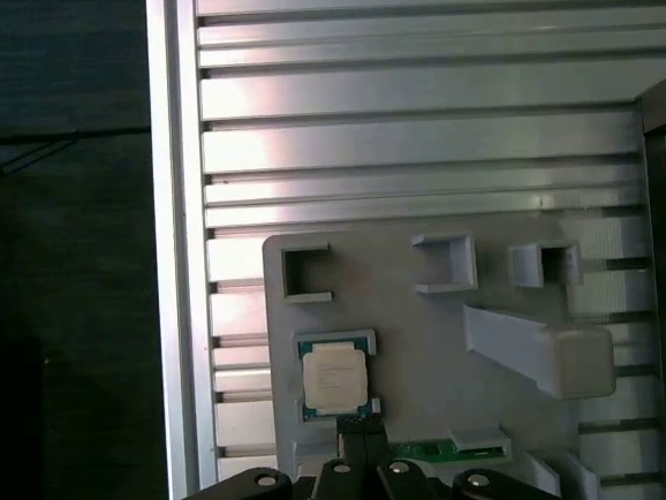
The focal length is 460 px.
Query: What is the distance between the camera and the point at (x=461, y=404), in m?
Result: About 0.326 m.
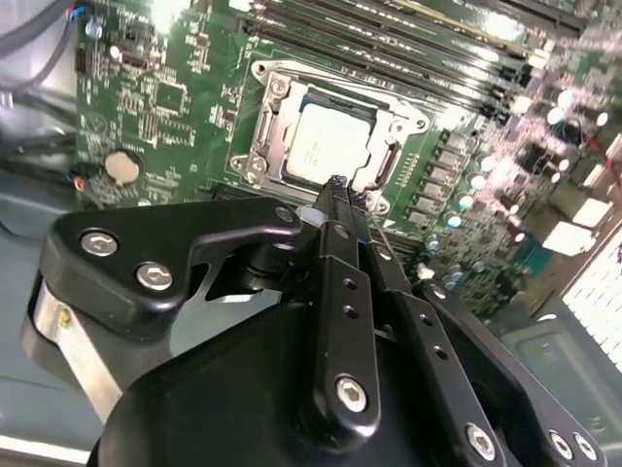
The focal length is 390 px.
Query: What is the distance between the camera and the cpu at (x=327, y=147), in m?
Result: About 0.219 m.
